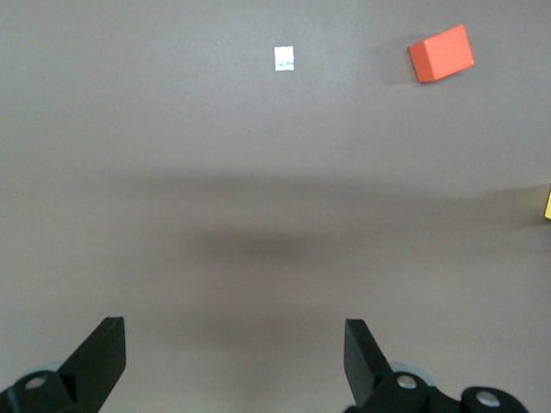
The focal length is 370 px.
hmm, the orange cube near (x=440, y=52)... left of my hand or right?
right
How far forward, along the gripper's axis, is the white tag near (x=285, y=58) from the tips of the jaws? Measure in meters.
about 0.339 m
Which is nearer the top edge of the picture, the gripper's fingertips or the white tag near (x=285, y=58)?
the white tag near (x=285, y=58)
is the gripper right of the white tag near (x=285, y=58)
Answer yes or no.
no
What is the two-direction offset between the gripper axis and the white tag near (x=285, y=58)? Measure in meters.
right 0.044 m / up 0.200 m
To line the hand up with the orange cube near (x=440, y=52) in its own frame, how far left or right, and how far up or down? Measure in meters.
right 0.223 m / up 0.195 m
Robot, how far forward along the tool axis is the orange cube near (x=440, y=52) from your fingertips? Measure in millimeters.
about 289 mm
